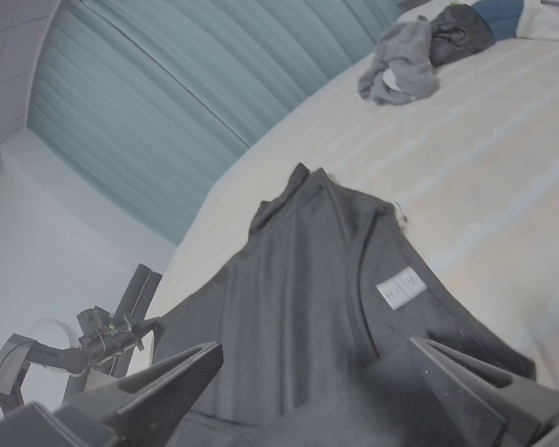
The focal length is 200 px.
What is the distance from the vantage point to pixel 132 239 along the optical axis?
2249mm

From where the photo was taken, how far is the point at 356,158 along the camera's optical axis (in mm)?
289

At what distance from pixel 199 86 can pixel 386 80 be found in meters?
1.537

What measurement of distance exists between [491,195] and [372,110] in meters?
0.321

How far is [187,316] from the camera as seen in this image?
395 millimetres

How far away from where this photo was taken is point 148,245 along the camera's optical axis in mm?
2419

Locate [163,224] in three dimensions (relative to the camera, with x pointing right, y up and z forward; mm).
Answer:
(-1481, 4, 2453)

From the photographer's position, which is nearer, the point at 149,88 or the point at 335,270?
the point at 335,270

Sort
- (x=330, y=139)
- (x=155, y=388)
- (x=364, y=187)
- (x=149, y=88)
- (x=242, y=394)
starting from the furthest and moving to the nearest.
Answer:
1. (x=149, y=88)
2. (x=330, y=139)
3. (x=364, y=187)
4. (x=242, y=394)
5. (x=155, y=388)

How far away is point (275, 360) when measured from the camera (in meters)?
0.169

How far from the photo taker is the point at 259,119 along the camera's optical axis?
1496 millimetres

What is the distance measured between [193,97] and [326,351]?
72.18 inches

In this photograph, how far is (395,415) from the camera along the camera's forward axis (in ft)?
0.240

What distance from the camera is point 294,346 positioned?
162 millimetres

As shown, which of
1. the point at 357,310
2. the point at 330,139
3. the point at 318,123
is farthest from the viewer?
the point at 318,123

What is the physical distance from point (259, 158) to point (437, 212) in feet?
2.646

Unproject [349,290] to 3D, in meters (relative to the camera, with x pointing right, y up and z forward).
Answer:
(0.059, -0.057, 0.160)

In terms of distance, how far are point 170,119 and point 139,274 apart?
162.9 centimetres

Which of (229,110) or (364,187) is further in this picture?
(229,110)

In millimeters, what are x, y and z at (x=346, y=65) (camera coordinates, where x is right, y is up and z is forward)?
(416, 1101, 1159)

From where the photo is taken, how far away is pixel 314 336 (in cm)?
15.7

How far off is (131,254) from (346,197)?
265.3 centimetres

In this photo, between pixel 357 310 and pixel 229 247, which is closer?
pixel 357 310
